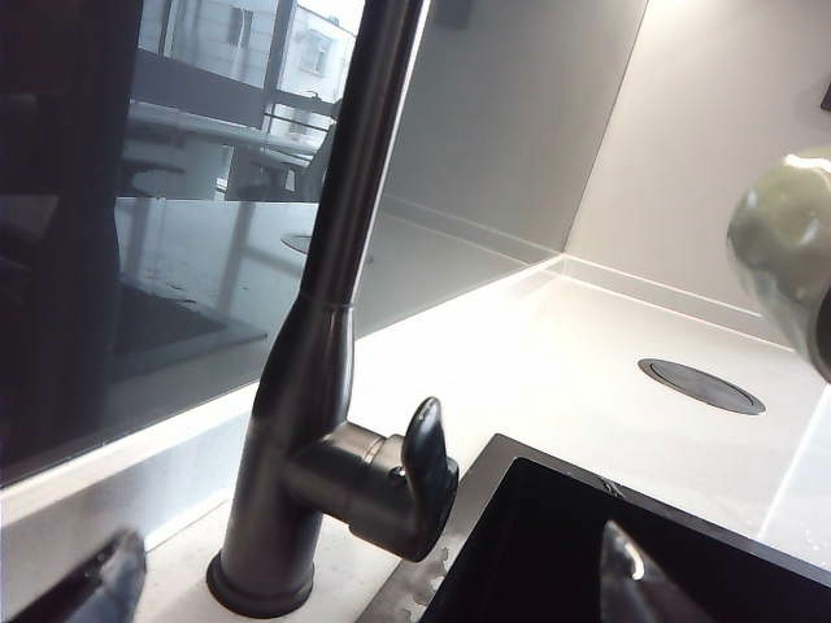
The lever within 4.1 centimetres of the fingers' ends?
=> No.
